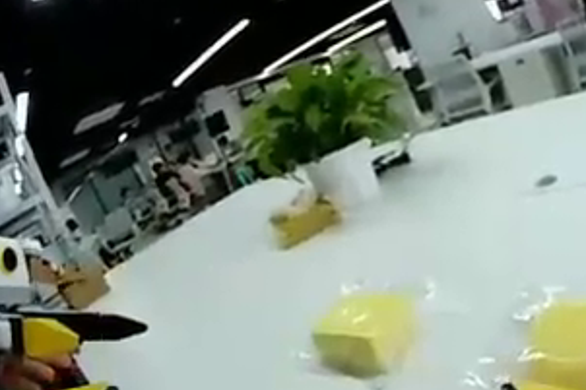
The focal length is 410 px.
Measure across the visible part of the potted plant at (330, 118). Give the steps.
Physical size ≈ 28.6 cm
Endpoints: (305, 171), (360, 55)
Size in the image = √((360 − 305)² + (171 − 55)²) = 128 px
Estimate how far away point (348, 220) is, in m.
0.824
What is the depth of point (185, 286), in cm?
90.9
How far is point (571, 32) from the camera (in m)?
2.334
